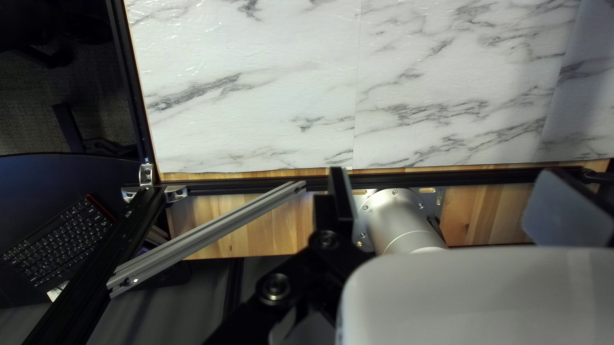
The metal strut @ (211, 230) — depth (cm)?
41.4 cm

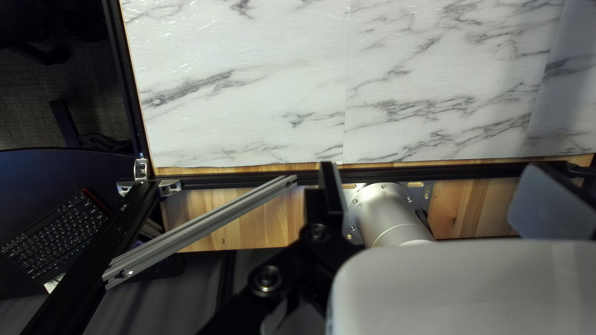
The aluminium strut @ (200, 228) — depth (cm)?
40.7 cm

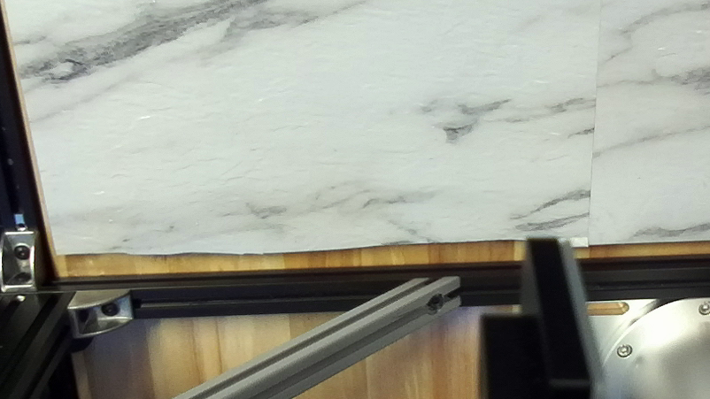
The surface at (144, 384) — depth (cm)?
58.5 cm

